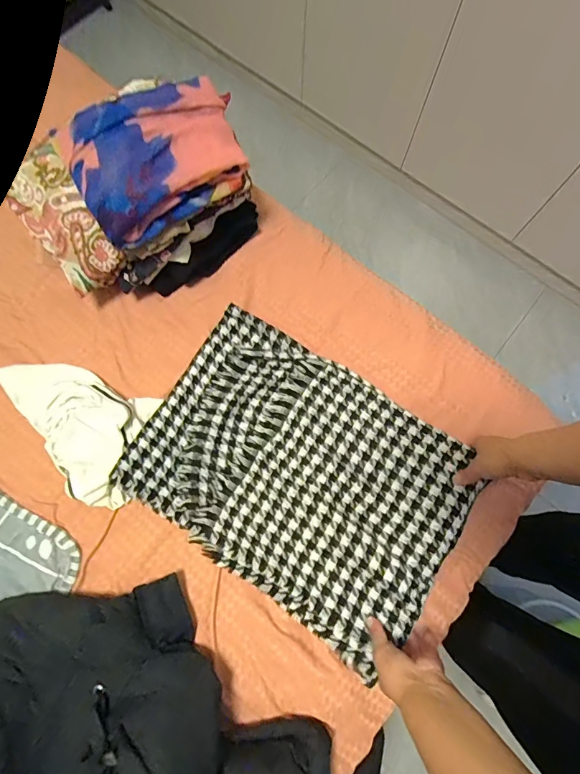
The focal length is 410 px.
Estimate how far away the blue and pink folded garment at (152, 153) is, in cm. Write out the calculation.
Edge pixels: (72, 177), (230, 98)
Physical span ≈ 25.1 cm
Apparent span = sqrt((230 - 72)^2 + (177 - 98)^2) = 177 px
Depth = focal length * physical span / apparent span = 410 * 25.1 / 177 = 58.1 cm
